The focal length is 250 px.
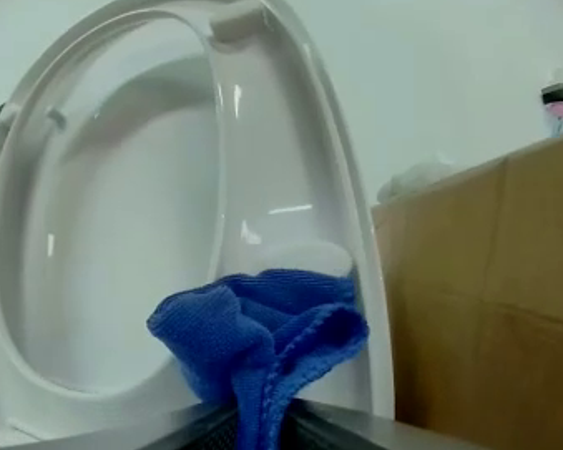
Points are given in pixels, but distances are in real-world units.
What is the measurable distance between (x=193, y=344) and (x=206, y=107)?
21.9 centimetres

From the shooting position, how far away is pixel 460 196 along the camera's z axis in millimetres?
114

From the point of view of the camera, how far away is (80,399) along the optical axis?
15.1 cm

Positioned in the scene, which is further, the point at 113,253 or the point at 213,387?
the point at 113,253

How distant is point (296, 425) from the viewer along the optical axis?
0.236 feet

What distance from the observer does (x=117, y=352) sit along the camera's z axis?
0.581 ft

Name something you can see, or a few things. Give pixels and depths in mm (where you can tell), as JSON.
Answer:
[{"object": "raised seat", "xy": [19, 281]}, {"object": "blue cloth", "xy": [264, 337], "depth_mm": 96}]

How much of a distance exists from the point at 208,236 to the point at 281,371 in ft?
0.435

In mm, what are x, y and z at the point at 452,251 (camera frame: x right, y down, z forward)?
(87, 11, 115)

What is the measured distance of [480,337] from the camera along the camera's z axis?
8.8 centimetres

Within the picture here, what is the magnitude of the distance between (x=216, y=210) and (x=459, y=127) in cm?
54.8

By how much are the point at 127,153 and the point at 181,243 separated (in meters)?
0.121

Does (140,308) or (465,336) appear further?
(140,308)

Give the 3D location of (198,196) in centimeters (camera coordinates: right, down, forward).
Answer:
(-7.0, -2.5, 20.8)

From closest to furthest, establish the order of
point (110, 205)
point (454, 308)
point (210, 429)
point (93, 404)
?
point (210, 429), point (454, 308), point (93, 404), point (110, 205)

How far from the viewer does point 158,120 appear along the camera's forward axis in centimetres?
23.5

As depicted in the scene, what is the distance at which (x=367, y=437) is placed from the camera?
2.18 inches

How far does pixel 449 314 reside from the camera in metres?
0.110
